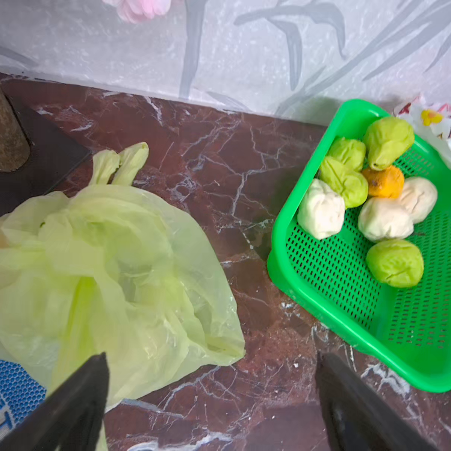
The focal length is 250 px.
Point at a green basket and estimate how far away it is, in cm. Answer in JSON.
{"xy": [419, 312], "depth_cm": 35.7}
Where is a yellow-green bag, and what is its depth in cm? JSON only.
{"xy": [95, 265], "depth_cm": 14.2}
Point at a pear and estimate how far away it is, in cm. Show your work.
Location: (394, 264)
Opposite edges: (395, 238), (395, 287)
Span in pixels = 287 - 238 = 49 px
Real span ≈ 6.9 cm
Depth = focal length × real span / span in pixels = 250 × 6.9 / 49 = 35.2 cm
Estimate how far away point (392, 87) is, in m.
0.513
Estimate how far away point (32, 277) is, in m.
0.142
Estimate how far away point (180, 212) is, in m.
0.214
